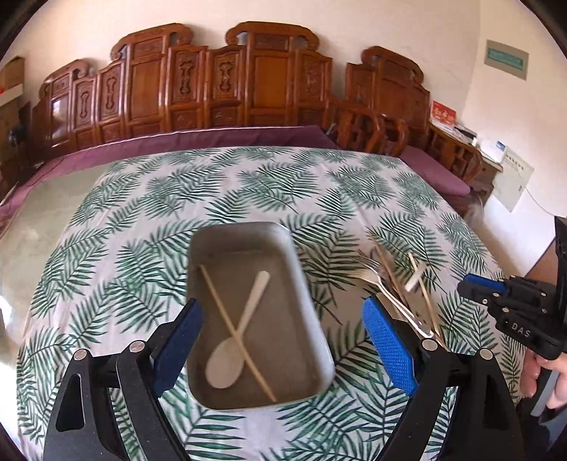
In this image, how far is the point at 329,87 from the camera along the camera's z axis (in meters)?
1.089

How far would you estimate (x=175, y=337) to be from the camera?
0.263ft

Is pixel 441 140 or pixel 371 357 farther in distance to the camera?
pixel 441 140

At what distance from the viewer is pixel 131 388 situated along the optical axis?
0.046 m

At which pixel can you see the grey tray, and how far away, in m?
(278, 313), 0.246 m

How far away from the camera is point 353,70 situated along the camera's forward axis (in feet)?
3.460

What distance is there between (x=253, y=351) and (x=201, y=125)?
46.64 inches

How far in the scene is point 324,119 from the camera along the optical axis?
117.1 cm

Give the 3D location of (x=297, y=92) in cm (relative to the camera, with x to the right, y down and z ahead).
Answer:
(7.9, -76.9, 108.1)

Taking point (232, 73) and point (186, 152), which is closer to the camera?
point (186, 152)

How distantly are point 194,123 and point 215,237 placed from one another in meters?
1.058

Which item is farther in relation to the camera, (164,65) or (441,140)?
(441,140)

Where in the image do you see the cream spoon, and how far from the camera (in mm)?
(244, 327), 226 mm

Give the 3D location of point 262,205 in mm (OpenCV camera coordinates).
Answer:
(-37, -45, 401)

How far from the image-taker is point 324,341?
0.173 m

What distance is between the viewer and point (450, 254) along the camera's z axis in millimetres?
362

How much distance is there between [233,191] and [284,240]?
7.56 inches

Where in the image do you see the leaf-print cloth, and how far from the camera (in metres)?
(138, 195), 0.393 metres

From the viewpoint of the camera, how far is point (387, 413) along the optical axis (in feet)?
0.524

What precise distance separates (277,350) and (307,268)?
12.4 cm
